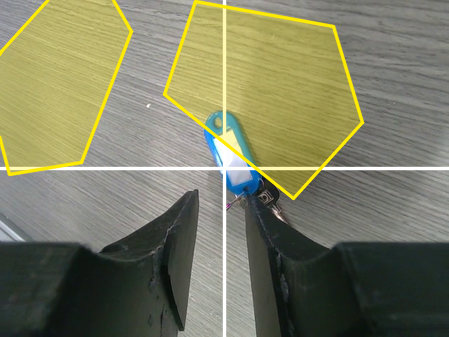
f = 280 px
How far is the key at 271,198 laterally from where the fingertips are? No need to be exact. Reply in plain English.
I need to move sideways to line up with the key at 271,198, and the move is 0.03 metres right.
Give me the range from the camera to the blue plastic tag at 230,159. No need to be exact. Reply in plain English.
The camera is separated from the blue plastic tag at 230,159 by 0.15 metres.
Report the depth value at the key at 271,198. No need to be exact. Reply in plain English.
Judging by eye, the key at 271,198 is 0.15 metres from the camera.
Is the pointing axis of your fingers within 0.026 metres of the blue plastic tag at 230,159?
yes
